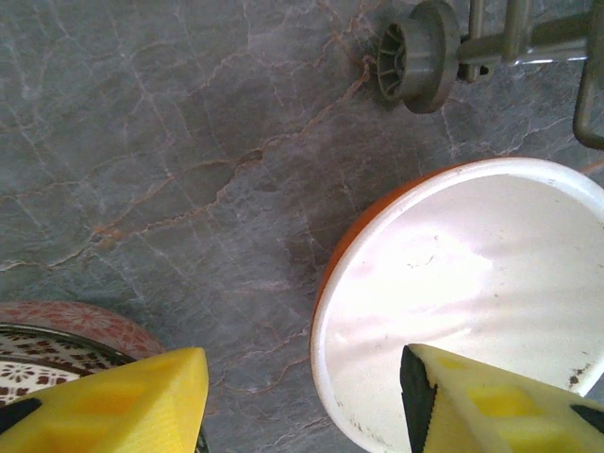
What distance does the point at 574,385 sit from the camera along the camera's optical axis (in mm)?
142

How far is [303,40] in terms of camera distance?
13.8 centimetres

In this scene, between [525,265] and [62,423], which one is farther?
[525,265]

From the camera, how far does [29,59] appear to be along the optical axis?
126mm

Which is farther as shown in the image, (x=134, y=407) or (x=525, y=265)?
(x=525, y=265)

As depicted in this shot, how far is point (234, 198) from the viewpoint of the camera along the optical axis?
0.15 meters

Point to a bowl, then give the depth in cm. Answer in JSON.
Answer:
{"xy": [472, 283], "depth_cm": 17.1}

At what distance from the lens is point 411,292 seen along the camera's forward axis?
0.17 meters

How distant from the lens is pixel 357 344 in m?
0.16

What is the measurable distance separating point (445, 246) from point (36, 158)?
169 millimetres

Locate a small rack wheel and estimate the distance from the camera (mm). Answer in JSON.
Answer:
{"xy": [415, 57], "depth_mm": 117}

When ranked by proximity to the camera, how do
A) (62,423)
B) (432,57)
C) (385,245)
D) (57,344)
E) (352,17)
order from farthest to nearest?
(385,245) > (352,17) > (432,57) > (57,344) > (62,423)

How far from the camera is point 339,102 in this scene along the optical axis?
14.8 cm

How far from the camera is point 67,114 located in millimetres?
133

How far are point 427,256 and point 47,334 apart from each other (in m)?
0.14

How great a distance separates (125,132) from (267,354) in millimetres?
117

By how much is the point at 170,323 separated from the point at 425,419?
0.12 m

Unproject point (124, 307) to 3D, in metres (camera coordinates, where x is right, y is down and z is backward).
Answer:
(-0.075, 0.035, -0.160)

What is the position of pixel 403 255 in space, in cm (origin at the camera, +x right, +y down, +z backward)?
(4.7, 1.2, -16.4)
